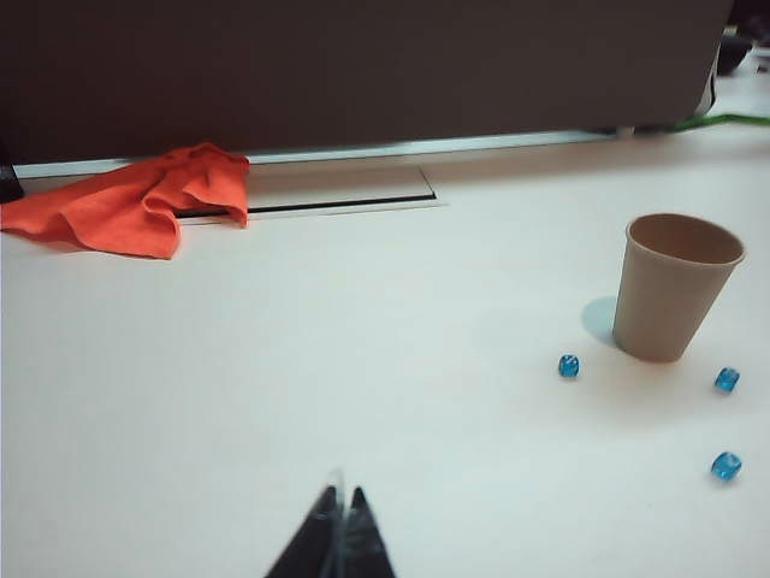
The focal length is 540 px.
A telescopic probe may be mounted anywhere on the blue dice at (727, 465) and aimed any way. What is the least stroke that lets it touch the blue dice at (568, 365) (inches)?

4 inches

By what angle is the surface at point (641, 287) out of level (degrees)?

81 degrees

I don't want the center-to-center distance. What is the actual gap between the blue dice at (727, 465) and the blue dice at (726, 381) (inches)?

3 inches

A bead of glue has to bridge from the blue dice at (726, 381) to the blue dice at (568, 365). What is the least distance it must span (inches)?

4 inches

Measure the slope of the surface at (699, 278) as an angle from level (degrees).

83 degrees

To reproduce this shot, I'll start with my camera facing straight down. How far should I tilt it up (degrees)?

54 degrees

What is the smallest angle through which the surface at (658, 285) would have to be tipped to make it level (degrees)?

82 degrees

